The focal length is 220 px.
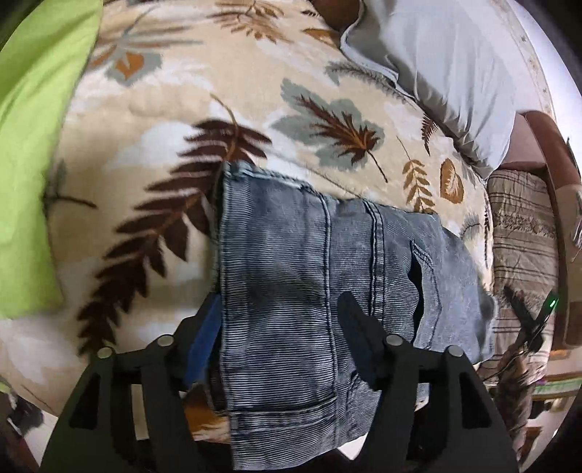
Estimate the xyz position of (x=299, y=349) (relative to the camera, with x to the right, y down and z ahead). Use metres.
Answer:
(0.011, 0.062, 0.114)

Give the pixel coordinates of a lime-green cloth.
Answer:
[33, 146]

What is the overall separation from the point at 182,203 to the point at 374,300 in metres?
0.14

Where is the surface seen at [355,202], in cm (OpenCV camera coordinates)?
(5.7, -2.7, 16.2)

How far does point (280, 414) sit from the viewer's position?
0.10 meters

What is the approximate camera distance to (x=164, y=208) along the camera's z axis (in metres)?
0.13

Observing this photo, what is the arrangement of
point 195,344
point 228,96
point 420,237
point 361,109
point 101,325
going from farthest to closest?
point 361,109
point 420,237
point 228,96
point 101,325
point 195,344

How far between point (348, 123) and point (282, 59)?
11.5 centimetres

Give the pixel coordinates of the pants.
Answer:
(309, 277)

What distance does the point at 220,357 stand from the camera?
10.1 centimetres

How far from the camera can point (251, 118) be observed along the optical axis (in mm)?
170

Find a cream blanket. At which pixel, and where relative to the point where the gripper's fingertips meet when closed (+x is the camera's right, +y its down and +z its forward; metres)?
(175, 153), offset (-0.073, -0.094, 0.005)

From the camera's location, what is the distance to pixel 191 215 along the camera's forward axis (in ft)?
0.44

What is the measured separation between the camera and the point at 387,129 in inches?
10.64

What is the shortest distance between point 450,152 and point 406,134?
225mm

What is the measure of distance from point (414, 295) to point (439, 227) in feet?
0.44

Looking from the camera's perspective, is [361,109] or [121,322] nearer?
[121,322]

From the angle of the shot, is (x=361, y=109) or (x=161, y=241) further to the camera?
(x=361, y=109)

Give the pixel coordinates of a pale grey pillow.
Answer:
(447, 66)

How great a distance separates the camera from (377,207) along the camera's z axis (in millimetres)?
164

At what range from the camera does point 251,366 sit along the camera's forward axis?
0.338ft
